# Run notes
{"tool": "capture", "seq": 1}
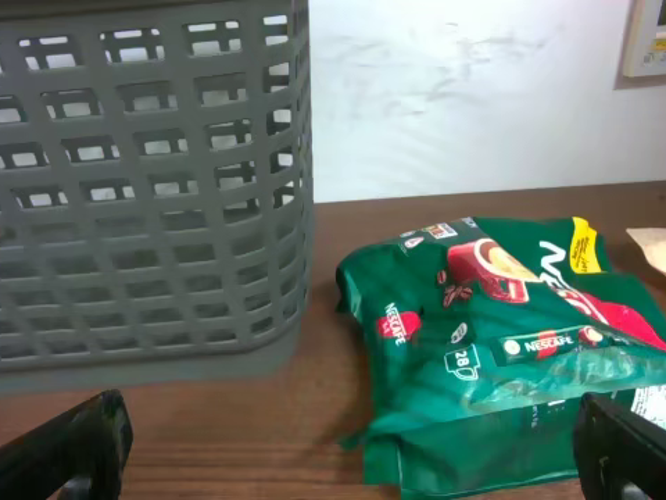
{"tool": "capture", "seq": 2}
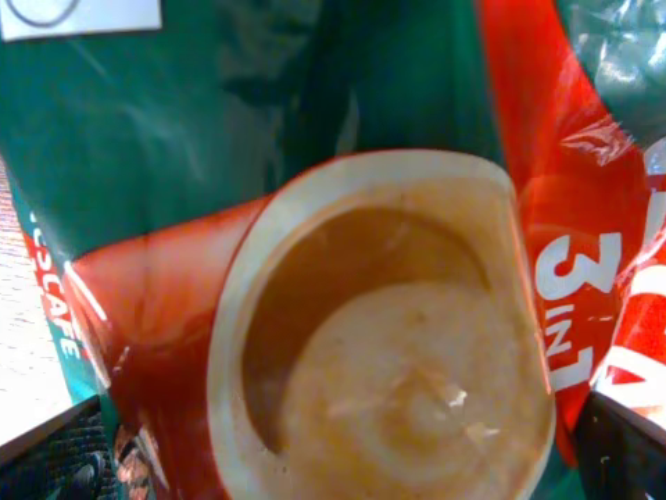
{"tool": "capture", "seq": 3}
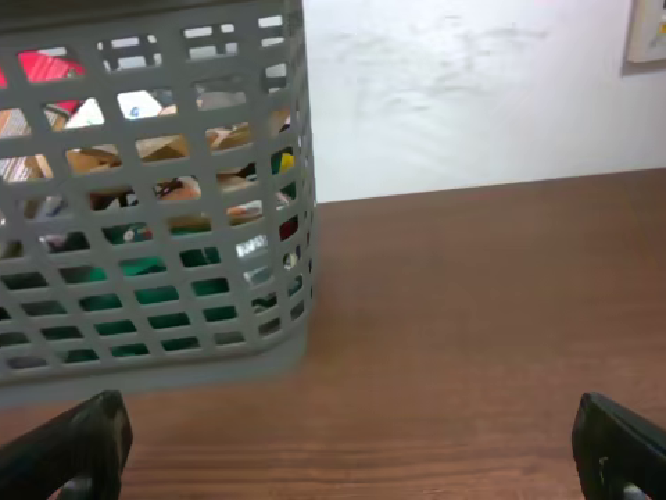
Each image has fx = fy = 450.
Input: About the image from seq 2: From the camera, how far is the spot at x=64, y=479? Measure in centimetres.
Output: 7.8
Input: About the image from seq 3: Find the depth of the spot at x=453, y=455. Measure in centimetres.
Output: 26.8
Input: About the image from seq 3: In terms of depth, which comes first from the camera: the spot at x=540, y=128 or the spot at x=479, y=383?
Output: spot at x=479, y=383
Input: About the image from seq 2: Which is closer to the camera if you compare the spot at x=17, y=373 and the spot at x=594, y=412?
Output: spot at x=594, y=412
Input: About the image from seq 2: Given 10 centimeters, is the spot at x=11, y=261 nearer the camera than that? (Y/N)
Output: N
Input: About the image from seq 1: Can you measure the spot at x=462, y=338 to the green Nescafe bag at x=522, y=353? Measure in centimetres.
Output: 3.1
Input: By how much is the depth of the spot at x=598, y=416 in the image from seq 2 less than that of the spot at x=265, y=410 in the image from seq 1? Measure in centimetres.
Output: 23.3
